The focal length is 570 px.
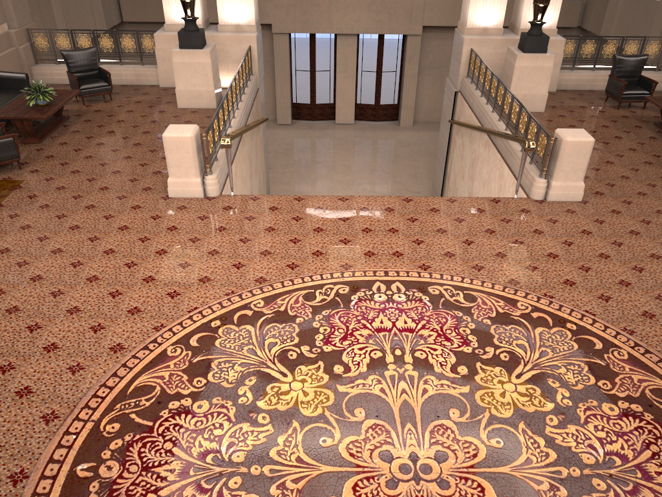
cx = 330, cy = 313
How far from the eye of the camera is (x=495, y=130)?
8.42 meters

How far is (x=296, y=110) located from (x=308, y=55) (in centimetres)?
177

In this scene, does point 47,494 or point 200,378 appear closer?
point 47,494

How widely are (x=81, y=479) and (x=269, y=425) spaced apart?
1.32 m

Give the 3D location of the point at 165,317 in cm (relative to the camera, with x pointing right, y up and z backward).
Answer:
(-153, -3, -527)

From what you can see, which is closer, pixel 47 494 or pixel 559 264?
pixel 47 494

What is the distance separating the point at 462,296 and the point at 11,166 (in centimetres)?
658

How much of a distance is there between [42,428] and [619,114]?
10524 millimetres

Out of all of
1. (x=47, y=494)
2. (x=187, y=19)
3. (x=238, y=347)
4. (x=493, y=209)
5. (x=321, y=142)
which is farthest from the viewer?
(x=321, y=142)

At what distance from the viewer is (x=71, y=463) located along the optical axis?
3.93 m

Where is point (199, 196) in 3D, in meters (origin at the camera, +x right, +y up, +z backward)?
(-1.69, 1.50, -7.30)

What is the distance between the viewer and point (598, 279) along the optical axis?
588cm

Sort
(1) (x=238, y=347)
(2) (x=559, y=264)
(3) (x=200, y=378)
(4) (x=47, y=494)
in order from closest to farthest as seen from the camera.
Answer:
(4) (x=47, y=494), (3) (x=200, y=378), (1) (x=238, y=347), (2) (x=559, y=264)

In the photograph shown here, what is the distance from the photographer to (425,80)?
1825 centimetres

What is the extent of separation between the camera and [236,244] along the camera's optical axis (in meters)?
6.35

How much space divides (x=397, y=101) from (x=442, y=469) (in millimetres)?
16739

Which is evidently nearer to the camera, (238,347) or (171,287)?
(238,347)

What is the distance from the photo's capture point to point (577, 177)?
23.6ft

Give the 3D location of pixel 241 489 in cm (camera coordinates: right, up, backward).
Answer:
(-59, -116, -378)

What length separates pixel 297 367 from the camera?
4752 millimetres

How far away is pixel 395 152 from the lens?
1675 cm

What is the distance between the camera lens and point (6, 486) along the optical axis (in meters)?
3.77

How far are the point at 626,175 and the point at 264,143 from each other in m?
7.32
